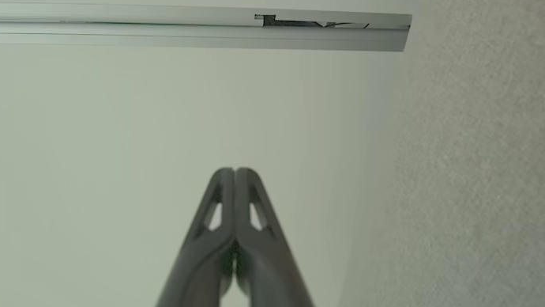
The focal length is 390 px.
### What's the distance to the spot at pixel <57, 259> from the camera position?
972 mm

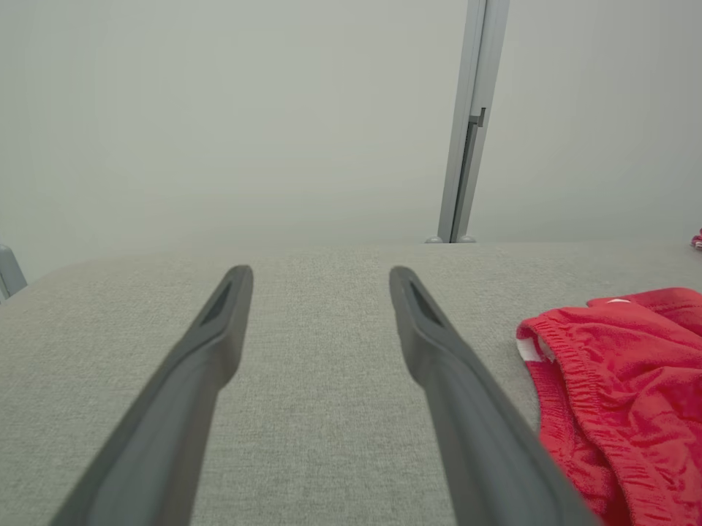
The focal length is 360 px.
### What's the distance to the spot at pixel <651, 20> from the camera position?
614 mm

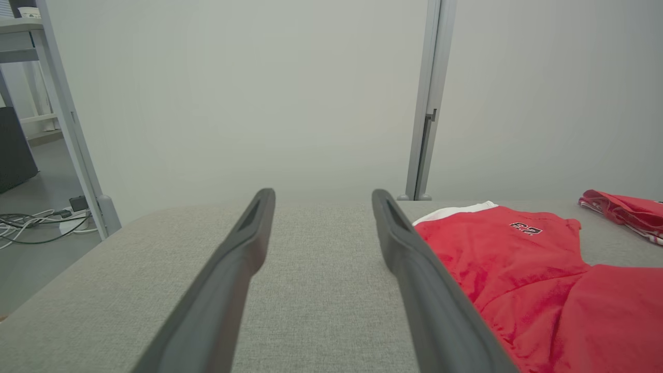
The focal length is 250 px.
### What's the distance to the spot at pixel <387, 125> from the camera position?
732 mm

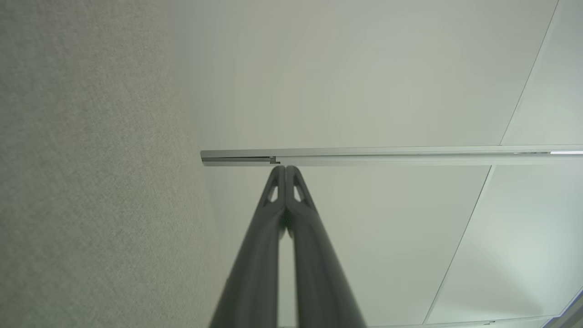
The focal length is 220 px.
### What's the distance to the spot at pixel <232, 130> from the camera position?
716 mm

